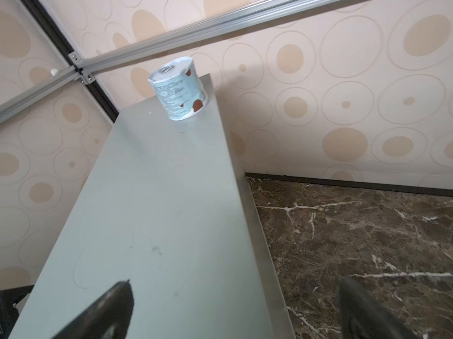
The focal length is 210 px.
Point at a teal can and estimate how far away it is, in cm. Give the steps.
Pixel: (180, 92)
Edges: (159, 100), (199, 79)
Size in pixels = √((199 - 159)² + (100 - 79)²) = 45 px
Actual size ≈ 6.7 cm
Depth = focal length × actual size / size in pixels = 210 × 6.7 / 45 = 31.3 cm
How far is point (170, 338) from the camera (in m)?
0.13
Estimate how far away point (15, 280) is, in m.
0.60
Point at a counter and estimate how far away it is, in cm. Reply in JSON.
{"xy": [161, 228], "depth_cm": 19.9}
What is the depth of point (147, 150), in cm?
30.7
